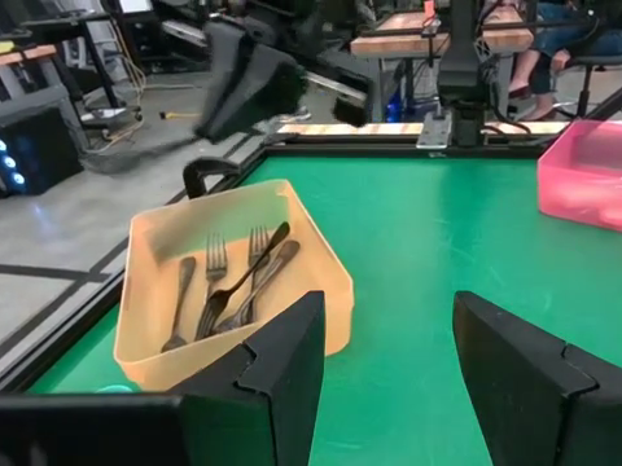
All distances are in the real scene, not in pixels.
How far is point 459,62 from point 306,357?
0.633 metres

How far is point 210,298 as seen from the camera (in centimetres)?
42.9

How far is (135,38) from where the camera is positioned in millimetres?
5006

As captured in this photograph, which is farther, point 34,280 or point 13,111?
point 13,111

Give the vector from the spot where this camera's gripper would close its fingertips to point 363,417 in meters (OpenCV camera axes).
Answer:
(0.019, 0.118, 0.201)

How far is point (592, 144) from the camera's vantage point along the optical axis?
0.581 meters

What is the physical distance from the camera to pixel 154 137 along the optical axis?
3.727 meters

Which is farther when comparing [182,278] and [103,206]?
[103,206]

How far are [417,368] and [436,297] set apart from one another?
9.1 cm

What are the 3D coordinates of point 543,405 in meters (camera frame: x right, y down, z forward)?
(0.037, 0.027, 0.062)

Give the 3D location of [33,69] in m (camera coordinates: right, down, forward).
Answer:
(-2.143, -1.270, 3.459)

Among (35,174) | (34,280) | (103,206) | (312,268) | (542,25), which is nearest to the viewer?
(312,268)

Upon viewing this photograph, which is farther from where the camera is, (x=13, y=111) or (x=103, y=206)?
(x=13, y=111)

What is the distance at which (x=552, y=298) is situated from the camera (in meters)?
0.379

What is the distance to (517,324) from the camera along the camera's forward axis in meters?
0.080

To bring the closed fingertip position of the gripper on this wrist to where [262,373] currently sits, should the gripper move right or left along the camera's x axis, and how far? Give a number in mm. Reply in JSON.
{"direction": "left", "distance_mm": 28}

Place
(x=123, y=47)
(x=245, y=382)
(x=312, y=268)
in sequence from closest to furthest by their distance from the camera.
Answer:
1. (x=245, y=382)
2. (x=312, y=268)
3. (x=123, y=47)

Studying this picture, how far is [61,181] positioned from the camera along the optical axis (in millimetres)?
3212

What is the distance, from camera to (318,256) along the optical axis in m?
0.456

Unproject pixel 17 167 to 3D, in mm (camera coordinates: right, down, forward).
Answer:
(-1937, -433, 2964)

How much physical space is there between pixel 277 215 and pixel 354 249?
10.9 cm

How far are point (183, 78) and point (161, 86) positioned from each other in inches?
13.95

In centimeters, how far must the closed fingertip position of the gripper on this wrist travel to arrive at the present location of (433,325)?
29.0

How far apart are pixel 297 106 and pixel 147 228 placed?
0.856 ft

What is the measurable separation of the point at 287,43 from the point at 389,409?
279 mm

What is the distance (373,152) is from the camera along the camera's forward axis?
73.1cm

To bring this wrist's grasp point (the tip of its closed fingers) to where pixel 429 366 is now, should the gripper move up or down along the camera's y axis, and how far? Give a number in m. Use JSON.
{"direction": "down", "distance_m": 0.091}
